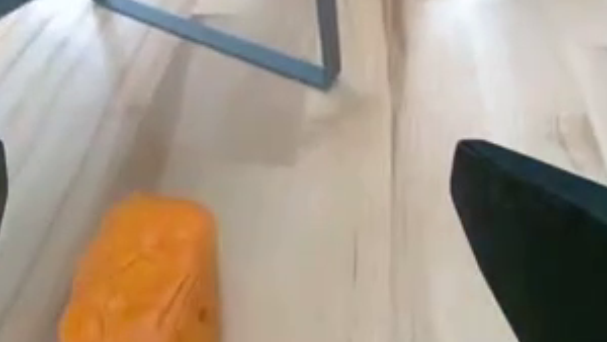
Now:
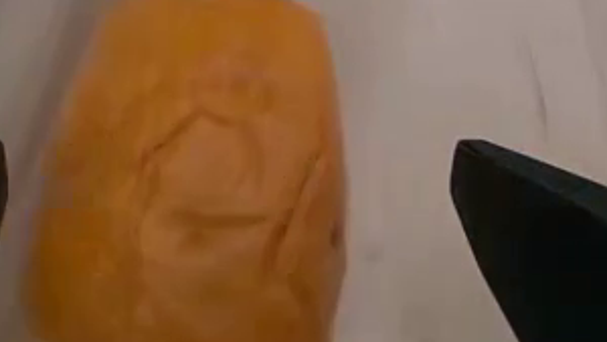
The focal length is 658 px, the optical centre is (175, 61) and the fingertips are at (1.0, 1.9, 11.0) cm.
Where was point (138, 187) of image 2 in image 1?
[108, 291]
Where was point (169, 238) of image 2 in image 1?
[117, 313]
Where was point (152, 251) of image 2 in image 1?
[109, 319]
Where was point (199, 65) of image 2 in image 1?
[144, 235]
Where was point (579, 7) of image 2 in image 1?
[389, 212]
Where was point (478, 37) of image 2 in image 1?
[327, 228]
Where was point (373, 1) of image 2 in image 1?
[270, 204]
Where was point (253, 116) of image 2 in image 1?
[163, 259]
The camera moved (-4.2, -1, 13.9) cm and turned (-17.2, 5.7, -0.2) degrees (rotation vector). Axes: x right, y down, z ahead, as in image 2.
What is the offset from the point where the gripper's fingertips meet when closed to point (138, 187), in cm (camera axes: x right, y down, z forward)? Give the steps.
Match in image 1: (108, 291)
Lens distortion: small
Without the rotation = (108, 291) rotated by (17.2, -5.7, 0.2) degrees = (46, 86)
Parallax in y = 86 - 187 = -101 px
Pixels from centre = 86 - 61 = 25 px
Depth = (focal length × move down - pixels from centre × move ahead) / parallax = (658 × (-1) - 25 × 13.9) / (-101) = (-658 - 347.5) / (-101) = -1005.5 / (-101) = 10.0 cm
Right of the camera = (x - centre x) × depth / focal length = (138 - 175) × 10.0 / 658 = -0.6 cm
Down from the camera = (y - centre y) × depth / focal length = (187 - 61) × 10.0 / 658 = 1.9 cm
From the fingertips = (right, down, depth) - fingertips = (-0.6, 1.9, 10.0) - (1.0, 1.9, 11.0) = (-1.6, 0.0, -1.0) cm
If I closed now, would that point be between the fingertips? yes
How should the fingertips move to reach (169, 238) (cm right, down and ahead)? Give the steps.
Match in image 1: (117, 313)
Lens distortion: small
Without the rotation = (117, 313) rotated by (17.2, -5.7, 0.2) degrees = (55, 106)
Parallax in y = 106 - 238 = -132 px
Pixels from centre = 106 - 61 = 45 px
Depth = (focal length × move down - pixels from centre × move ahead) / parallax = (658 × (-1) - 45 × 13.9) / (-132) = (-658 - 625.5) / (-132) = -1283.5 / (-132) = 9.7 cm
Right of the camera = (x - centre x) × depth / focal length = (169 - 175) × 9.7 / 658 = -0.1 cm
Down from the camera = (y - centre y) × depth / focal length = (238 - 61) × 9.7 / 658 = 2.6 cm
From the fingertips = (right, down, depth) - fingertips = (-0.1, 2.6, 9.7) - (1.0, 1.9, 11.0) = (-1.1, 0.7, -1.3) cm
If I closed now, would that point be between the fingertips? yes
